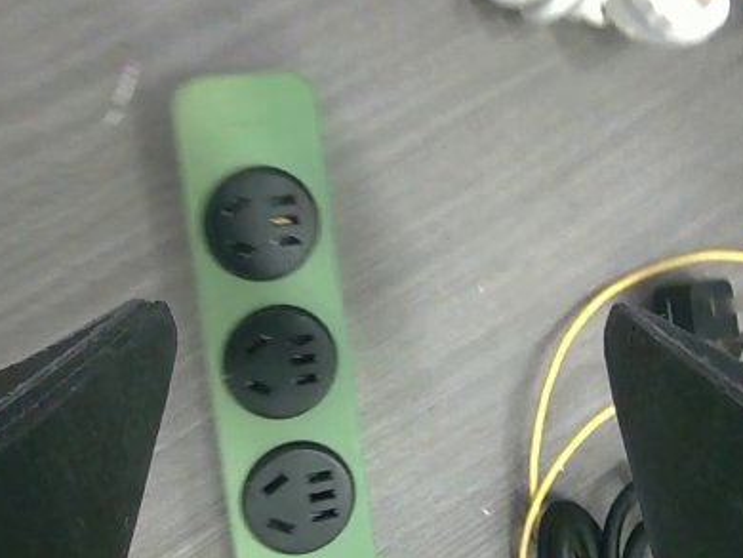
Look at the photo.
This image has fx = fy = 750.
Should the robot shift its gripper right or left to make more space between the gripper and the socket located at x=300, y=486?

right

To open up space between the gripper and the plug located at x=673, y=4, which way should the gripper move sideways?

left

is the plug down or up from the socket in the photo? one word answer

up

